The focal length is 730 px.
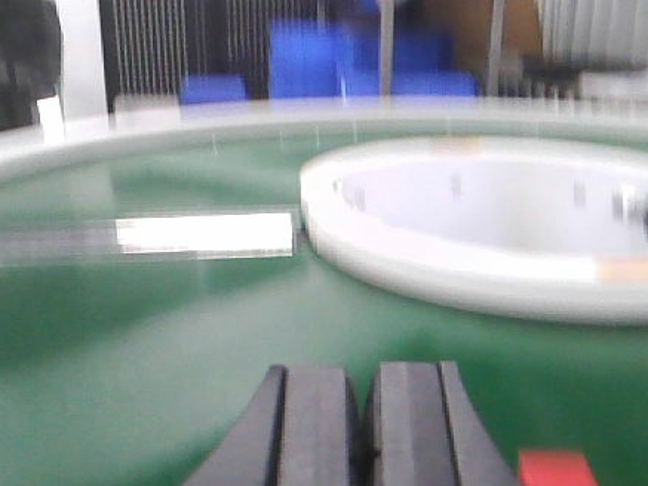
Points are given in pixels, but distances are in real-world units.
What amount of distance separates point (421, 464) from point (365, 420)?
0.01m

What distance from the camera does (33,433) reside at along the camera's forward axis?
47.0 centimetres

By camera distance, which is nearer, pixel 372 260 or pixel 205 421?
pixel 205 421

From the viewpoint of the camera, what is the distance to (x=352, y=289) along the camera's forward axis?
2.289 feet

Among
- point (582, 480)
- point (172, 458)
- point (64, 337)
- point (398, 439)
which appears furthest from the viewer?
point (64, 337)

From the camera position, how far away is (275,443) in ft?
0.32

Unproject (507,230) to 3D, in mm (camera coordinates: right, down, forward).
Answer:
(310, -21, 1221)

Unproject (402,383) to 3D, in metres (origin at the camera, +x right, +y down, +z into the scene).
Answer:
(0.012, 0.022, 0.113)

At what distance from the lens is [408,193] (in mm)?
1185

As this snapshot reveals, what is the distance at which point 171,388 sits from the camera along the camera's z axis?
52.1 centimetres

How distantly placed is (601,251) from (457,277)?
0.56 m

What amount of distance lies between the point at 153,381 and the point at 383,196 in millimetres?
679

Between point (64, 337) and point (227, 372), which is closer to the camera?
point (227, 372)

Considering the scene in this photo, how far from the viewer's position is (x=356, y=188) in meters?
1.10

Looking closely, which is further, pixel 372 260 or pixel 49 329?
pixel 372 260

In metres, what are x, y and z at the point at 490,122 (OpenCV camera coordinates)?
(0.387, -0.282, 1.687)

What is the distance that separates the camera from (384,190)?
115.3cm

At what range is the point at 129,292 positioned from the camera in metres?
0.69

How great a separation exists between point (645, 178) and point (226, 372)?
2.516ft

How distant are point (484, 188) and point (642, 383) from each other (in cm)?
71.9

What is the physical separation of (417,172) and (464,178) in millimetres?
87

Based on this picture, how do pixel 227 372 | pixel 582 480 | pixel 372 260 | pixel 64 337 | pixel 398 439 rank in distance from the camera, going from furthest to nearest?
pixel 372 260 > pixel 64 337 > pixel 227 372 > pixel 582 480 > pixel 398 439

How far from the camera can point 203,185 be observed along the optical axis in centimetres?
110.3
